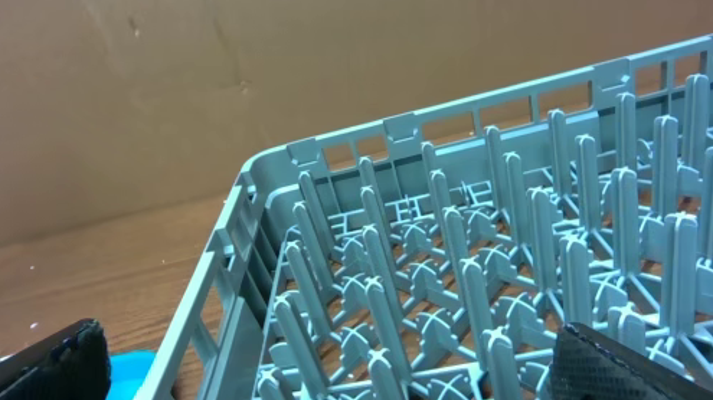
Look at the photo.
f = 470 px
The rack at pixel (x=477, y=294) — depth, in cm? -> 26.3
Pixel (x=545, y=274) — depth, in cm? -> 32.8
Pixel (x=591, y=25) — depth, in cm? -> 55.1
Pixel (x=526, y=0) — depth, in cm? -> 53.7
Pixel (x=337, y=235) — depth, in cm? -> 48.4
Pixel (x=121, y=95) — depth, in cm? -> 58.7
